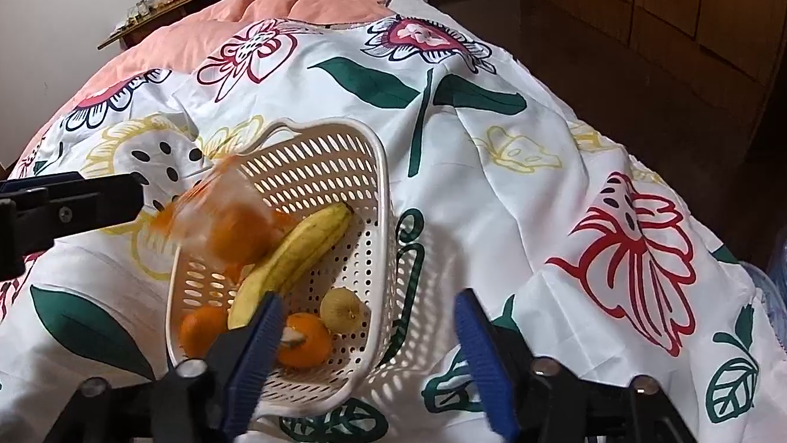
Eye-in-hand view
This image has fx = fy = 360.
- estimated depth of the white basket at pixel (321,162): 9.5 in
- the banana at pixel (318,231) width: 1.0 in
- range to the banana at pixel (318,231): 9.5 in
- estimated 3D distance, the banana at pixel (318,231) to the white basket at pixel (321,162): 1.8 in
